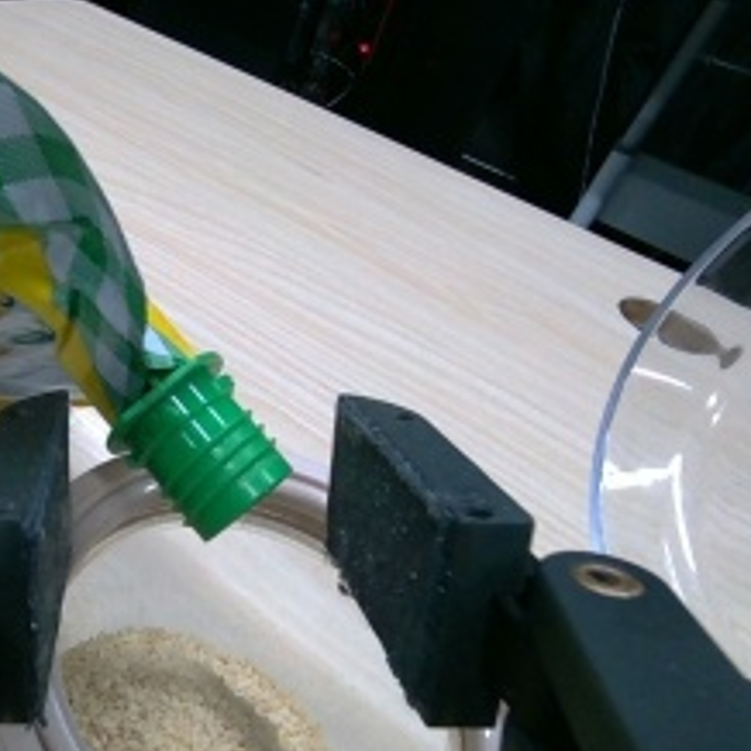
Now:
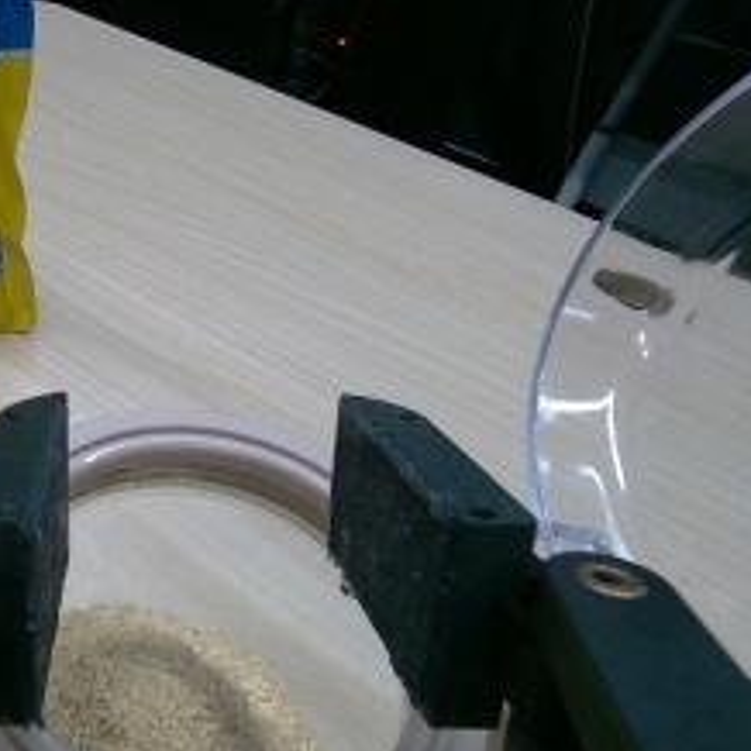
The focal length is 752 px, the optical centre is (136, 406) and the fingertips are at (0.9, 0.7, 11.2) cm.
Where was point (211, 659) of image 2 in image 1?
[241, 690]
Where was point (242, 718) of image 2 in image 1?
out of view
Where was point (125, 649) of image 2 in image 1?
[157, 678]
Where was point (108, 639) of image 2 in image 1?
[138, 666]
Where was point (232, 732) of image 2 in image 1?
out of view
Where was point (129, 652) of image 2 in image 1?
[161, 682]
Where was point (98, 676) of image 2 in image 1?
[130, 706]
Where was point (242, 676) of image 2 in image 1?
[271, 709]
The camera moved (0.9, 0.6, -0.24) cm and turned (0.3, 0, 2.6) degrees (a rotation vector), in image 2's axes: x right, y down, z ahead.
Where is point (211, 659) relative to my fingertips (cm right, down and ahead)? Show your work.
In image 1: (241, 690)
Lens distortion: small
With the camera's turn undone = (241, 690) rotated by (-0.3, 0, -2.6) degrees = (254, 689)
Parallax in x = 254 - 211 = 43 px
Pixels from centre = 254 - 136 = 118 px
Depth = (focal length * move right - pixels from centre * move ahead) / parallax = (752 * 0.9 - 118 * (-0.24)) / 43 = (676.8 - (-28.32)) / 43 = 705.12 / 43 = 16.4 cm
Right of the camera = (x - centre x) * depth / focal length = (211 - 136) * 16.4 / 752 = 1.6 cm
Down from the camera = (y - centre y) * depth / focal length = (659 - 406) * 16.4 / 752 = 5.5 cm
From the fingertips = (right, down, depth) - fingertips = (1.6, 5.5, 16.4) - (0.9, 0.7, 11.2) = (0.7, 4.8, 5.2) cm
Between the fingers? no
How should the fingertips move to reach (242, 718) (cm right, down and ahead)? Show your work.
In image 1: out of view, so can't triangulate
Estimated depth ~ 15.1 cm
Right of the camera = (x - centre x) * depth / focal length = (242 - 136) * 15.1 / 752 = 2.1 cm
Down from the camera = (y - centre y) * depth / focal length = (718 - 406) * 15.1 / 752 = 6.3 cm
From the fingertips = (right, down, depth) - fingertips = (2.1, 6.3, 15.1) - (0.9, 0.7, 11.2) = (1.2, 5.6, 3.9) cm
Between the fingers? no
